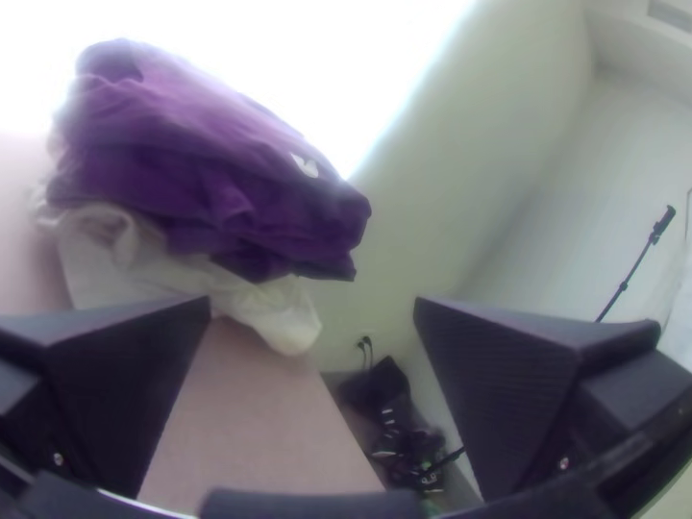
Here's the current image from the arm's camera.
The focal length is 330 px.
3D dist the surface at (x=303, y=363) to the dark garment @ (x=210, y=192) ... 177 millimetres
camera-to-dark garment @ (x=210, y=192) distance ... 218 millimetres
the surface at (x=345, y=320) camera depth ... 1236 millimetres
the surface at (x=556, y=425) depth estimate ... 49 millimetres
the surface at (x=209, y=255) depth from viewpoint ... 264 millimetres
